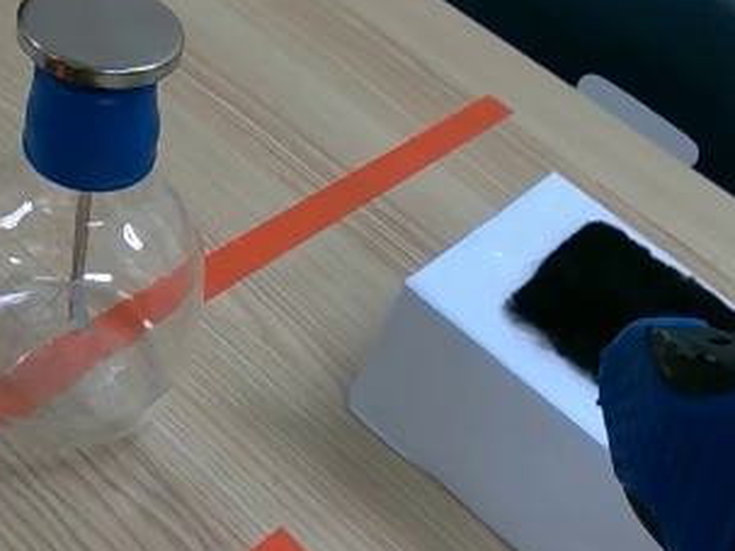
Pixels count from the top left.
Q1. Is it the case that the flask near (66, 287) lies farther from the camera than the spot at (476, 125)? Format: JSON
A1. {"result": false}

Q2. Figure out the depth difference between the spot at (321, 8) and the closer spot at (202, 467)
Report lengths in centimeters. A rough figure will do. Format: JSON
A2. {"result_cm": 25}

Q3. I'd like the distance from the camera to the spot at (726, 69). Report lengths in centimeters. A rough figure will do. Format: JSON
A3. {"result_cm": 70}

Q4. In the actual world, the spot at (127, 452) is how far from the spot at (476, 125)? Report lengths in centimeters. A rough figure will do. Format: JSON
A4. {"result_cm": 31}

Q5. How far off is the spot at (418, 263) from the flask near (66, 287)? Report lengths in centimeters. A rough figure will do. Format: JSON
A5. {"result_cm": 22}

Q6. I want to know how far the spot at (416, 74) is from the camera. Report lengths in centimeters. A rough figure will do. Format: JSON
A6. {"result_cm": 59}

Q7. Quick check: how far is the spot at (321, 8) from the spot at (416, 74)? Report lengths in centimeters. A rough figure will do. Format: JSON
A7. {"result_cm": 8}

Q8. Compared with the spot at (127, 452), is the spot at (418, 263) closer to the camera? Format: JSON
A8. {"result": false}

